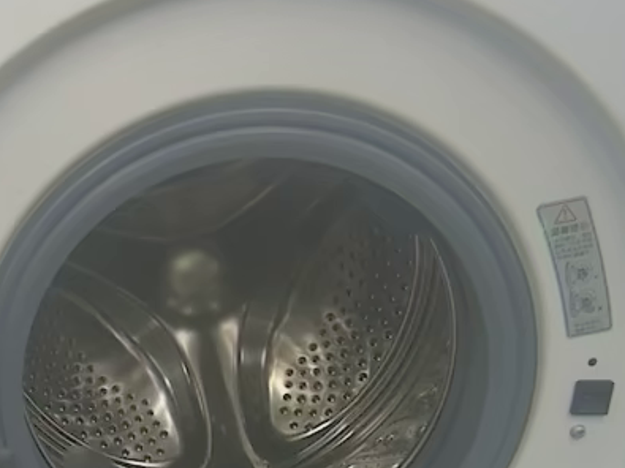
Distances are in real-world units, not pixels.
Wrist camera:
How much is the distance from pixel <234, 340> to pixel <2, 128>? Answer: Approximately 40.9 centimeters.
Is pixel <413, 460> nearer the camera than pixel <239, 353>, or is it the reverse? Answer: Pixel <413, 460>, by the look of it.
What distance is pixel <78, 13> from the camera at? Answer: It's 38.1 centimeters away.
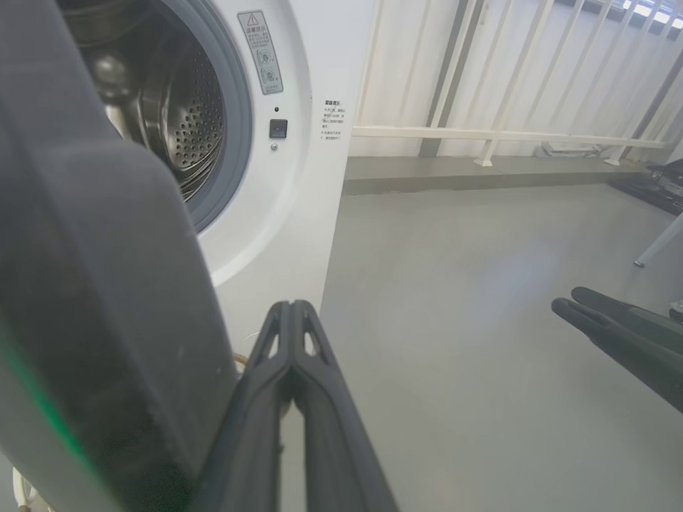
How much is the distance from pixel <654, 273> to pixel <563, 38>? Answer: Approximately 88.2 centimeters.
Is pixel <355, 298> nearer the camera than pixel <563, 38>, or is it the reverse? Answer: Pixel <355, 298>, by the look of it.
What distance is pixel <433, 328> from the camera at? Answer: It's 84.7 centimeters away.
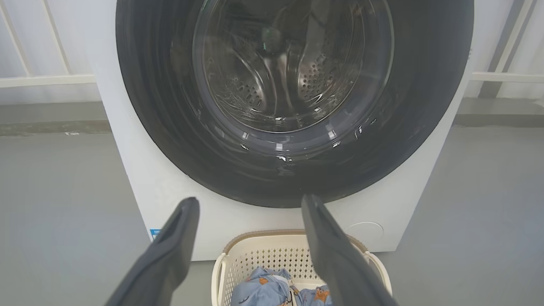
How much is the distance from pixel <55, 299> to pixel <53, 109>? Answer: Approximately 99.6 centimeters.
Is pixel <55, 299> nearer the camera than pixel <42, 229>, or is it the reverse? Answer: Pixel <55, 299>, by the look of it.
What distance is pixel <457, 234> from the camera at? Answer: It's 72.9 centimeters away.
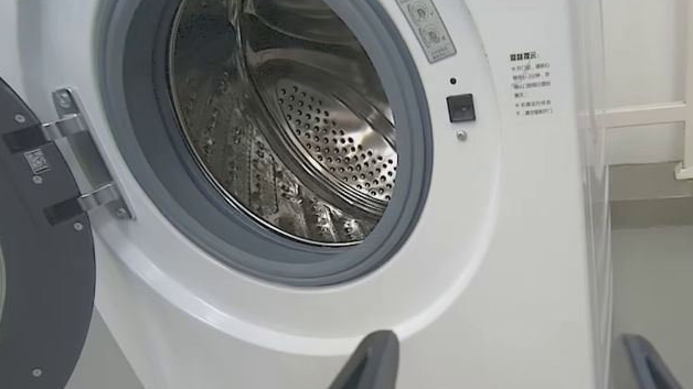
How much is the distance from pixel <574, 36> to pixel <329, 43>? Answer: Approximately 45.8 centimeters.
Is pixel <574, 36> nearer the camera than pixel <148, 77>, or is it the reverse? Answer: Pixel <574, 36>, by the look of it.
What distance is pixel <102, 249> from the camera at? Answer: It's 67.0 centimeters away.
